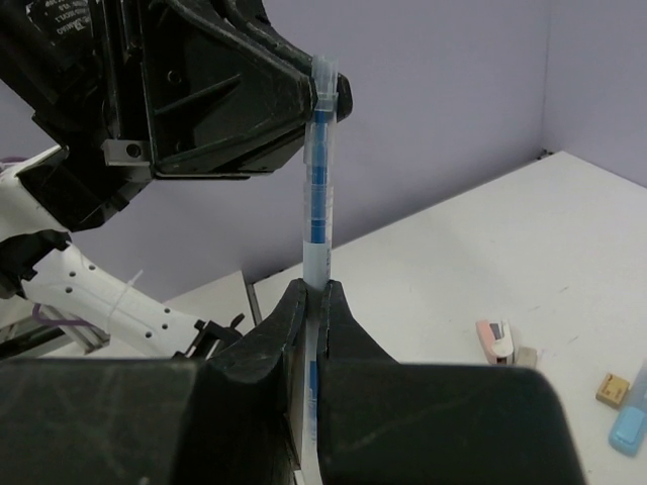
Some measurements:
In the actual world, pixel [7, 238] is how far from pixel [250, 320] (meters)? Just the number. 0.362
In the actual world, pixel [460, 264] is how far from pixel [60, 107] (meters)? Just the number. 0.580
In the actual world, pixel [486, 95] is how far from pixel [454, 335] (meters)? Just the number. 0.493
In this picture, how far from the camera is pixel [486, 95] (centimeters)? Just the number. 77.8
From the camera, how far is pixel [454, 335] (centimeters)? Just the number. 55.6
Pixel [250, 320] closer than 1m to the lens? Yes
